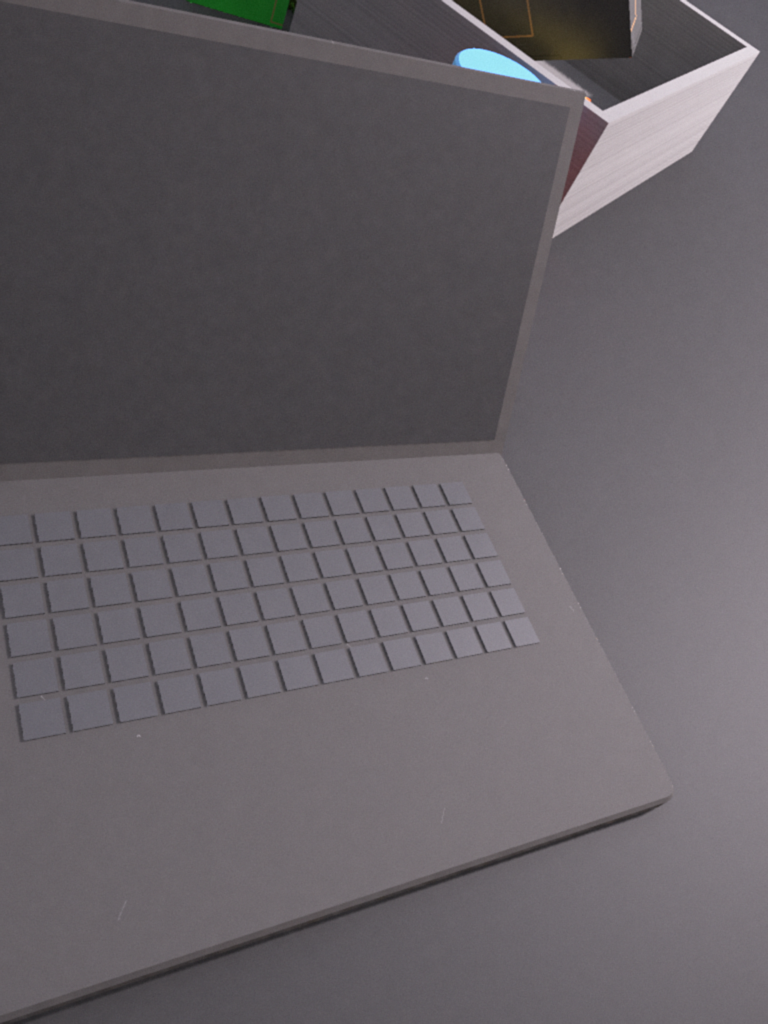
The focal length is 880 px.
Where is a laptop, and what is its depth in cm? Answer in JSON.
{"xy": [271, 492], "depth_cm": 47.5}
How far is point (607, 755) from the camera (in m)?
0.450
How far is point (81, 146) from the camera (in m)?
0.370
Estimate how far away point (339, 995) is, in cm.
34.9
